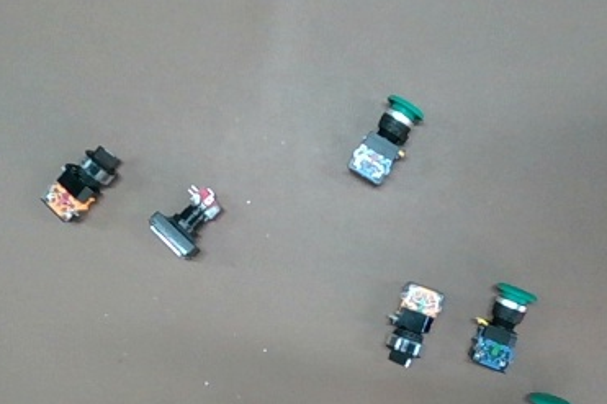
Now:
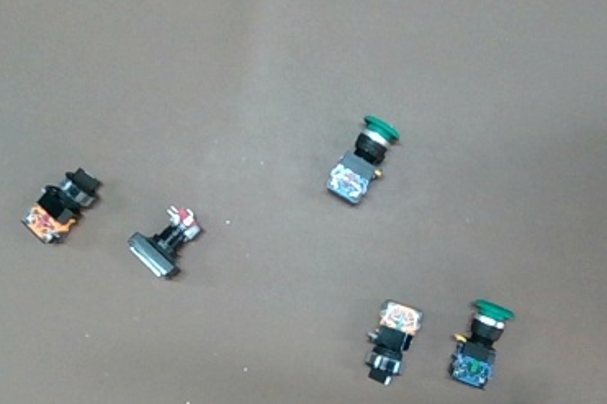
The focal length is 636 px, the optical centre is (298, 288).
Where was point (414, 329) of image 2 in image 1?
[436, 312]
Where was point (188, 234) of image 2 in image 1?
[209, 214]
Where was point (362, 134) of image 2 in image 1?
[386, 114]
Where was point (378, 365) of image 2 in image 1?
[399, 347]
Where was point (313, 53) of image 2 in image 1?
[336, 31]
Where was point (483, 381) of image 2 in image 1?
[504, 365]
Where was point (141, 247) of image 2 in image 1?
[161, 227]
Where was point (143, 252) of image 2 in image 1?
[163, 232]
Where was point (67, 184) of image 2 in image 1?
[87, 162]
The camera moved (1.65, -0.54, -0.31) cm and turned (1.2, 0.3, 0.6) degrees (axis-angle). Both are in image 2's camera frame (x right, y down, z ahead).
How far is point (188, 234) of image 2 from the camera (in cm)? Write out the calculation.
Match in image 1: (209, 214)
Lens distortion: small
Corrected for the turn = (209, 214) rotated by (-1.2, -0.3, -0.6) degrees = (205, 228)
Disparity in x = 205 - 188 = 17 px
Pixels from centre = 205 - 298 = -93 px
Depth = (focal length * move right - pixels from centre * move ahead) / disparity = (636 * 1.65 - (-93) * (-0.31)) / 17 = (1049.4 - 28.83) / 17 = 1020.57 / 17 = 60.0 cm
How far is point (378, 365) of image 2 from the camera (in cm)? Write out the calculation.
Match in image 1: (399, 347)
Lens distortion: small
Corrected for the turn = (399, 347) rotated by (-1.2, -0.3, -0.6) degrees = (396, 359)
Disparity in x = 396 - 378 = 18 px
Pixels from centre = 396 - 298 = 98 px
Depth = (focal length * move right - pixels from centre * move ahead) / disparity = (636 * 1.65 - 98 * (-0.31)) / 18 = (1049.4 - (-30.38)) / 18 = 1079.78 / 18 = 60.0 cm
